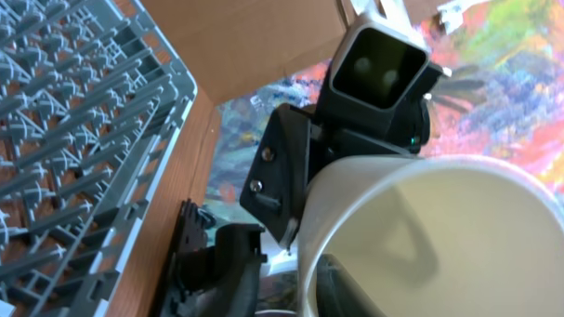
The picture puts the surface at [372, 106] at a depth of 0.181 m.
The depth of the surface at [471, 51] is 0.913 m.
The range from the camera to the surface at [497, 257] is 0.110 m.
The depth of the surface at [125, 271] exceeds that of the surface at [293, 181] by 0.283 m.
